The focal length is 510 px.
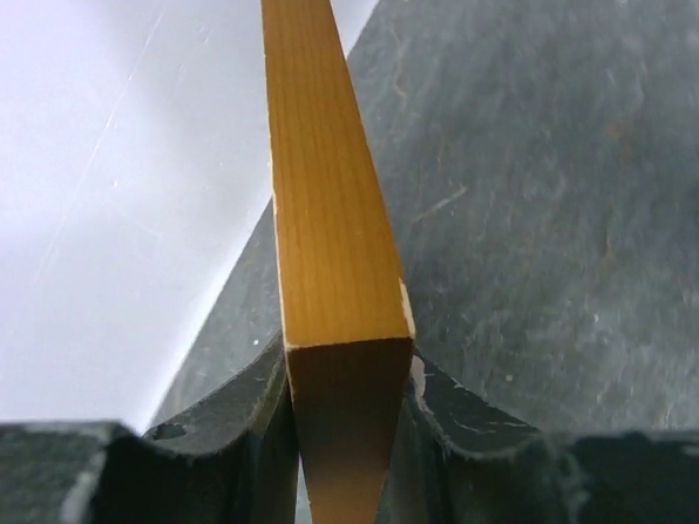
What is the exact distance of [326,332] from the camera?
8.7cm

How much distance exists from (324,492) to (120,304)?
0.70 meters

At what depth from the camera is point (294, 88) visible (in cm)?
12.8

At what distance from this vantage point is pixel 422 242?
1.642ft

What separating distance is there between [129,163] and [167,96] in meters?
0.10

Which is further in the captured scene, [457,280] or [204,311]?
[204,311]

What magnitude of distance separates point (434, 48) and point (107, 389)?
685 mm

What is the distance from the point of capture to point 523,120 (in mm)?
456

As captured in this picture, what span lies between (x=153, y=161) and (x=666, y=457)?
0.73 metres

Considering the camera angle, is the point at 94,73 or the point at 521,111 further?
the point at 94,73

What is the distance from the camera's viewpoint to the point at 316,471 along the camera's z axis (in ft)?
0.40

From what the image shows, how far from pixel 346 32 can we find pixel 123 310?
0.52 m

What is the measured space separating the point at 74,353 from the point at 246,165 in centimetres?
37.6

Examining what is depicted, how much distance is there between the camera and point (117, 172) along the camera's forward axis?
2.208ft

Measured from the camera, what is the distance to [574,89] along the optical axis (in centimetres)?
42.7

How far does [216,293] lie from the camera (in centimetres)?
79.7

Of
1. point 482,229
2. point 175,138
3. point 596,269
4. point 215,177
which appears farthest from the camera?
point 215,177

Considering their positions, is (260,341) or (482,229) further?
(260,341)

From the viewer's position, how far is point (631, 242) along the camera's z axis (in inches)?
13.90

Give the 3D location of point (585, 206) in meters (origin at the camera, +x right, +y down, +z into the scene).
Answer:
(0.181, -0.042, 0.387)

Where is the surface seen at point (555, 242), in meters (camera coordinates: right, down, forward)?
(0.161, -0.016, 0.396)

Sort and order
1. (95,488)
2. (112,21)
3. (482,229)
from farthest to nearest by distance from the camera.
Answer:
(112,21) > (482,229) > (95,488)

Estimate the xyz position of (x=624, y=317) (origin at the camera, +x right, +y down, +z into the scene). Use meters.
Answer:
(0.187, 0.037, 0.341)
